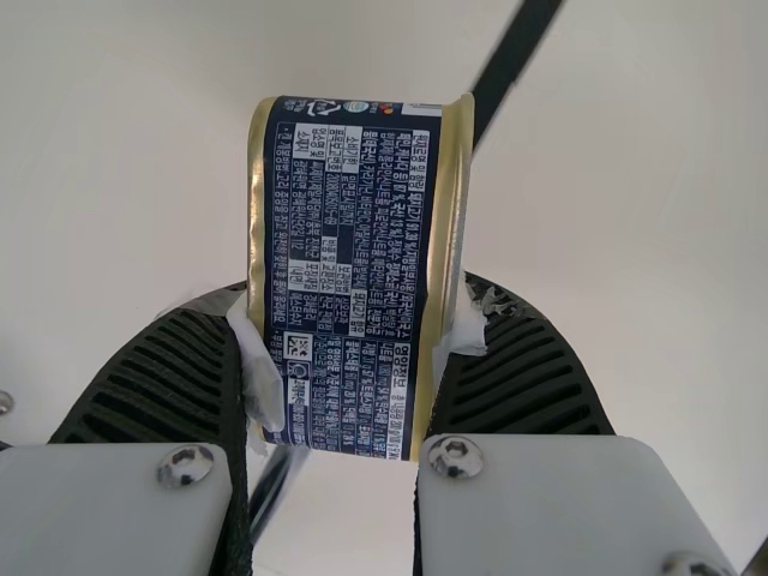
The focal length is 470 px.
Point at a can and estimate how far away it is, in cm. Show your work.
Location: (358, 183)
Edge pixels: (348, 452), (361, 101)
Span in pixels = √((361 - 348)² + (452 - 101)²) = 351 px
Real span ≈ 7.6 cm
Distance = focal length · real span / span in pixels = 470 · 7.6 / 351 = 10.2 cm
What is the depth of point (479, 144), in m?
0.261
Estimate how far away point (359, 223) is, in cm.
9.6
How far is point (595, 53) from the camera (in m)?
0.258
